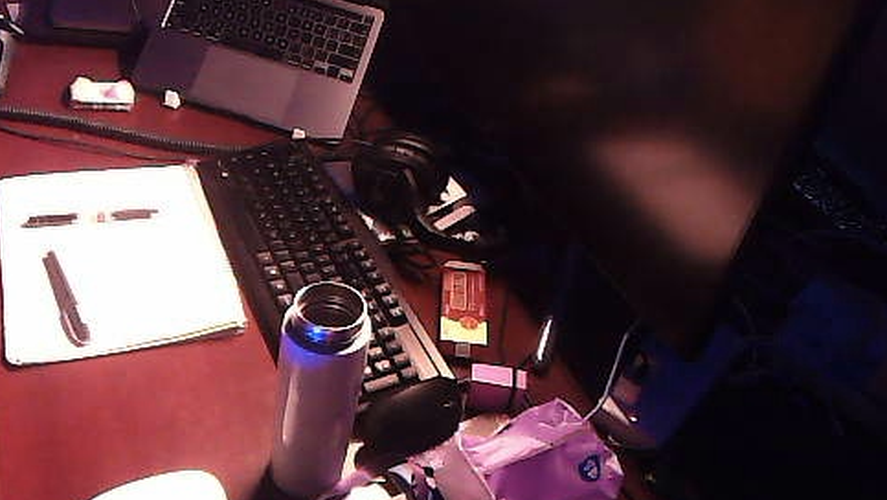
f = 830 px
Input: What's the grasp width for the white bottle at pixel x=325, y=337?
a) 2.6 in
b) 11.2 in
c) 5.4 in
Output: a
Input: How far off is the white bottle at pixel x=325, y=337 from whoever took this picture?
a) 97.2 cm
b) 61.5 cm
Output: b
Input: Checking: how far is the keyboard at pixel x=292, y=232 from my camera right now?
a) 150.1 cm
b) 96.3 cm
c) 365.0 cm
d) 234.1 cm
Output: b
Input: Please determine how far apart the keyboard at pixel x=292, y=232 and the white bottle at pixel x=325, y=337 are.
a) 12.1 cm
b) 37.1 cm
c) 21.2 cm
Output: b
